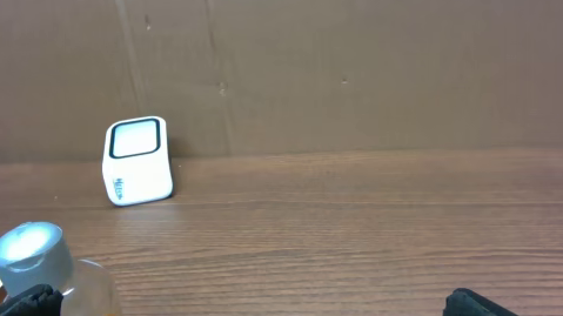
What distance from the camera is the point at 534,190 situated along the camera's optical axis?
0.47 metres

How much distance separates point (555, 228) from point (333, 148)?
0.31m

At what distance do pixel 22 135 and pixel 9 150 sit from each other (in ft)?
0.18

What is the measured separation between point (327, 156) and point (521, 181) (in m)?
0.26

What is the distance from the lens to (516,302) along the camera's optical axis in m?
0.32

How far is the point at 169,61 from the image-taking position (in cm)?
59.7

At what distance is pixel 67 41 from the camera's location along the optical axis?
605mm

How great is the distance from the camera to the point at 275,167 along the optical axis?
1.964ft

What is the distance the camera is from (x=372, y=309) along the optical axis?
32.5 cm

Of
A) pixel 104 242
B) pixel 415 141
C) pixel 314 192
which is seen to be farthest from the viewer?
pixel 415 141

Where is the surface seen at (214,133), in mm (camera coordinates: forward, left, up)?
(640, 113, 41)

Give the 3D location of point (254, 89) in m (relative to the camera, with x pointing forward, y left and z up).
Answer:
(0.600, 0.043, 0.107)

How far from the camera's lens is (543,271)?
351mm

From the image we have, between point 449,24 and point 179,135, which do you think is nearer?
point 449,24

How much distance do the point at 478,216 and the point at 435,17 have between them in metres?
0.27

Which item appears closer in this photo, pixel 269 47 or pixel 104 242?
pixel 104 242

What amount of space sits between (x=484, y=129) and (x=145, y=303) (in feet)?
1.71

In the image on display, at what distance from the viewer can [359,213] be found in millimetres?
461

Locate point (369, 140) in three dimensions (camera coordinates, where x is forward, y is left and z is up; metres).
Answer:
(0.612, -0.139, 0.028)

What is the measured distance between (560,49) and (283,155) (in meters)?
0.41

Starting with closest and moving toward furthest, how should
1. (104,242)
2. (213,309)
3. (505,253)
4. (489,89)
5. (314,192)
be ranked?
(213,309) → (505,253) → (104,242) → (314,192) → (489,89)

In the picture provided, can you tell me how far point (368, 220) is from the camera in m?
0.45

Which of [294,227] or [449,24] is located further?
[449,24]
